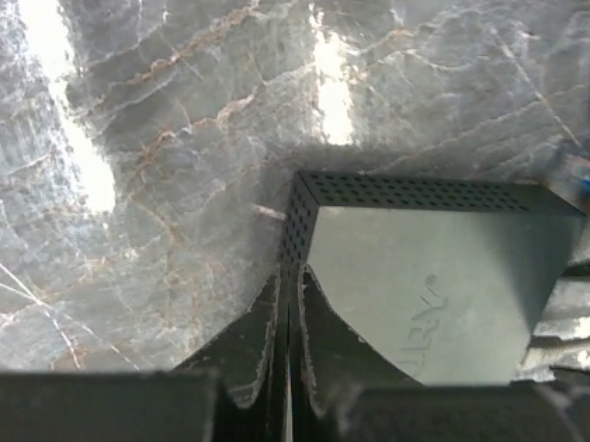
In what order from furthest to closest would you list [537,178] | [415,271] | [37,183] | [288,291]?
[537,178], [415,271], [37,183], [288,291]

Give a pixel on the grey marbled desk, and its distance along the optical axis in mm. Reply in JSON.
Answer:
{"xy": [121, 80], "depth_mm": 150}

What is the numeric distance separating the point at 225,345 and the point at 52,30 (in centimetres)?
9.8

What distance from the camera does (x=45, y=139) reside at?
153 millimetres

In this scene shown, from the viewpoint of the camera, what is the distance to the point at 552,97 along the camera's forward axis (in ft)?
0.622

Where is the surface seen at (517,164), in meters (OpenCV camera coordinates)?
(0.081, -0.021, 0.200)

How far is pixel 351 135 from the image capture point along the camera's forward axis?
17.7 cm

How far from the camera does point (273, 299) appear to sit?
0.118 m

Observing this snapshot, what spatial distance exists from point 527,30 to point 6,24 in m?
0.152

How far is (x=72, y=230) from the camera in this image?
0.552ft

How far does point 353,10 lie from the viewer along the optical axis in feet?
0.514

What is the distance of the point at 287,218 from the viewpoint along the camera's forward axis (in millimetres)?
183

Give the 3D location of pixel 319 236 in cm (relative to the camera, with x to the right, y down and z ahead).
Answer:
(0.7, 0.4, 16.0)

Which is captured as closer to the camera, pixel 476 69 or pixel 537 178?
pixel 476 69

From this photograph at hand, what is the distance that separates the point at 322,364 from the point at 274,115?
0.099 metres

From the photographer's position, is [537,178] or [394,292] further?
[537,178]

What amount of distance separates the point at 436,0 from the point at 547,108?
61 millimetres

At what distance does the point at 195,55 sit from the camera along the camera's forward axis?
152mm
